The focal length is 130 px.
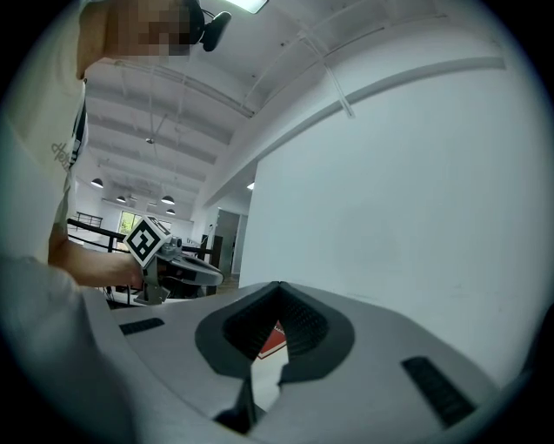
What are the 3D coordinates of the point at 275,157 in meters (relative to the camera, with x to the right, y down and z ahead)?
(-0.016, -0.576, 1.098)

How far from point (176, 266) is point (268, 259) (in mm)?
709

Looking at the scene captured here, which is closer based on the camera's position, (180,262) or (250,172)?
(180,262)

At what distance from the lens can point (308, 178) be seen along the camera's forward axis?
29.74 inches

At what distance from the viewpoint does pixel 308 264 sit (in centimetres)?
63.9

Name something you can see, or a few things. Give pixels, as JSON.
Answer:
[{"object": "red book", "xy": [271, 338]}]

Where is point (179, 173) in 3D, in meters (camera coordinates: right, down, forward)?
(-3.735, -1.840, 4.212)

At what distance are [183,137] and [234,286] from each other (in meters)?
4.288

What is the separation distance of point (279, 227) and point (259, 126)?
1.435 metres

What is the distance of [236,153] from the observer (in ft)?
6.378

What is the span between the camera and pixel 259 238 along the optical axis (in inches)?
39.98

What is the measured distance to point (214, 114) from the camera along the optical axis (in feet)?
6.892

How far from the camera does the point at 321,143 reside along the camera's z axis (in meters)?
0.723

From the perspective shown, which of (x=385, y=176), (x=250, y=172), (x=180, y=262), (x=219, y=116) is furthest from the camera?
(x=219, y=116)

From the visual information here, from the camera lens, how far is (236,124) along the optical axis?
7.860 ft

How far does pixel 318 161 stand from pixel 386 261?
0.621m

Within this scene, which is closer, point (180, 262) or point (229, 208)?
point (180, 262)

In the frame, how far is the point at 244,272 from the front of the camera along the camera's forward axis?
3.535ft
